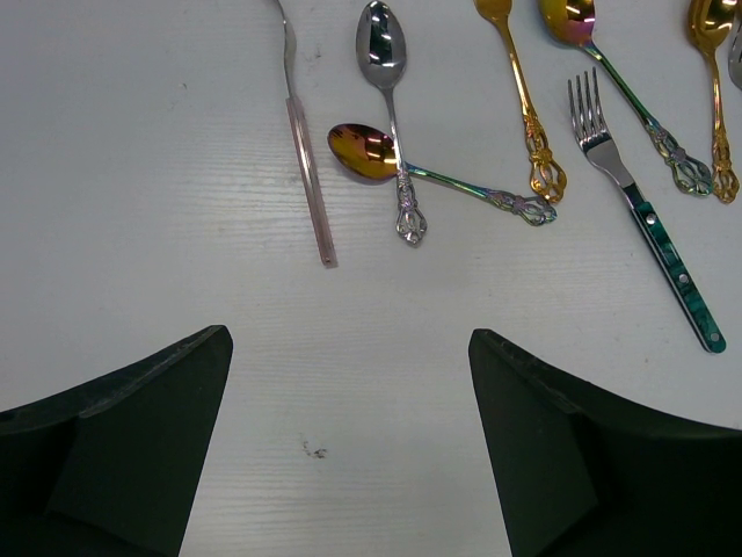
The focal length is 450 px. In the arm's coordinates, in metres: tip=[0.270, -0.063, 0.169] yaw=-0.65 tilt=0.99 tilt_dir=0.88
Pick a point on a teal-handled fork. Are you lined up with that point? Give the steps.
Teal-handled fork: at (594, 138)
Where the gripper would land, going straight down: (346, 335)
Gap right in the picture ≈ 0.174 m
Gap up in the picture ≈ 0.137 m
Picture right, in the arm's axes = (cos(yaw), sin(yaw)) = (cos(-0.65), sin(-0.65)) = (0.796, -0.605)
Picture up, in the arm's axes = (-sin(yaw), cos(yaw)) = (0.605, 0.796)
Move = gap right · picture right + gap up · picture up = 0.174 · (0.796, -0.605) + 0.137 · (0.605, 0.796) = (0.221, 0.004) m
Target = tip + move = (0.270, -0.063) + (0.221, 0.004) = (0.491, -0.059) m
Distance to move = √(0.221² + 0.004²) = 0.221 m
Lined up (within 0.02 m)? 0.221 ≥ 0.02, so no
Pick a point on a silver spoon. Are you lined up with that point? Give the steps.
Silver spoon: at (379, 37)
Where the gripper would land, going straight down: (346, 335)
Gap right in the picture ≈ 0.021 m
Gap up in the picture ≈ 0.197 m
Picture right, in the arm's axes = (cos(yaw), sin(yaw)) = (cos(-0.65), sin(-0.65)) = (0.796, -0.605)
Picture up, in the arm's axes = (-sin(yaw), cos(yaw)) = (0.605, 0.796)
Move = gap right · picture right + gap up · picture up = 0.021 · (0.796, -0.605) + 0.197 · (0.605, 0.796) = (0.136, 0.144) m
Target = tip + move = (0.270, -0.063) + (0.136, 0.144) = (0.406, 0.081) m
Distance to move = √(0.136² + 0.144²) = 0.198 m
Lined up (within 0.02 m)? 0.198 ≥ 0.02, so no
